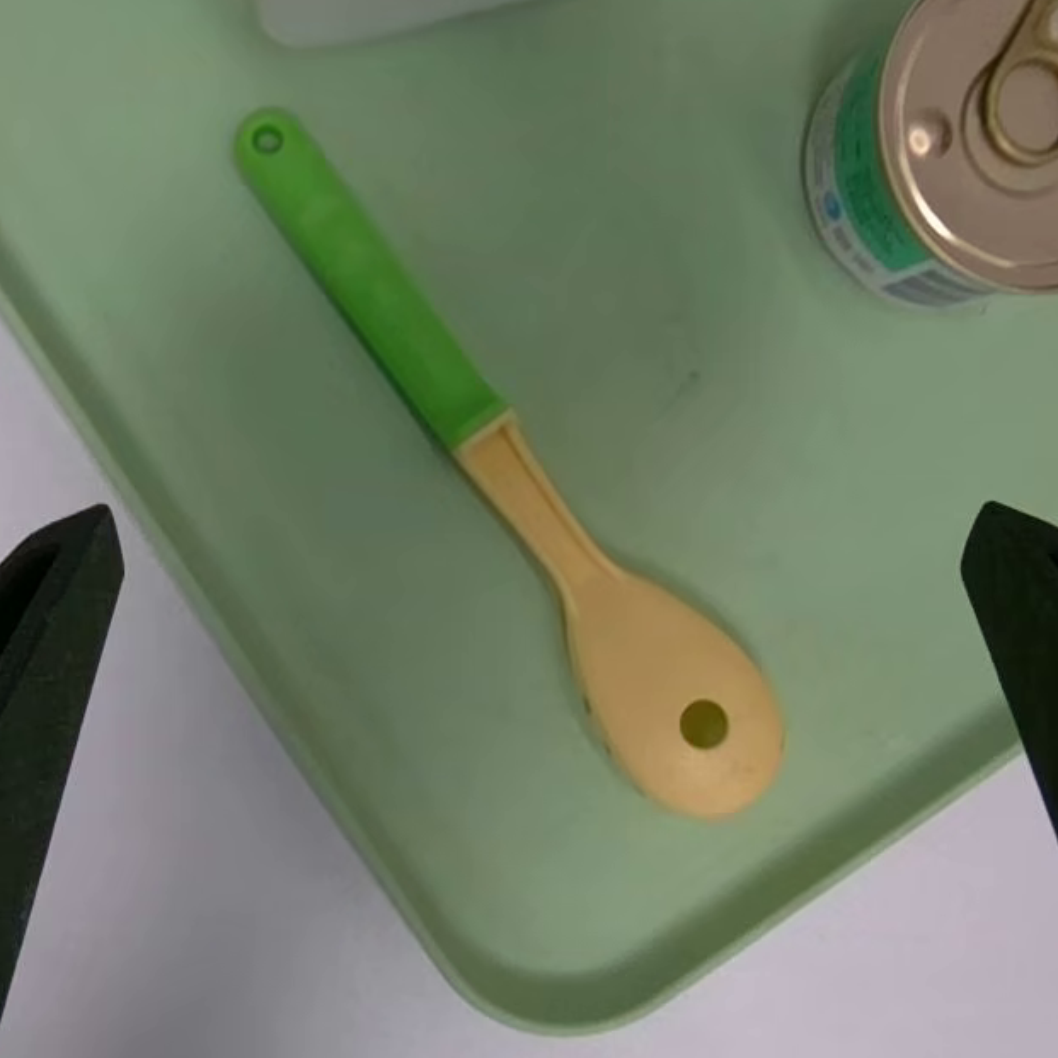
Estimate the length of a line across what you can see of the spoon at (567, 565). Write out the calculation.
True size ≈ 16.8 cm
Edge pixels: (234, 148), (755, 800)
Size in pixels = √((755 - 234)² + (800 - 148)²) = 835 px
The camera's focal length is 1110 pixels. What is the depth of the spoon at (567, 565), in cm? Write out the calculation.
Distance = focal length · true size / size in pixels = 1110 · 16.8 / 835 = 22.3 cm
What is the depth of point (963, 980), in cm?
26.0
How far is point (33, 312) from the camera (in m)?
0.221
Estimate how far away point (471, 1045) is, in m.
0.245
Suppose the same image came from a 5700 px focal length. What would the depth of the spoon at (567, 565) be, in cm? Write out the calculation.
Distance = focal length · true size / size in pixels = 5700 · 16.8 / 835 = 114.7 cm
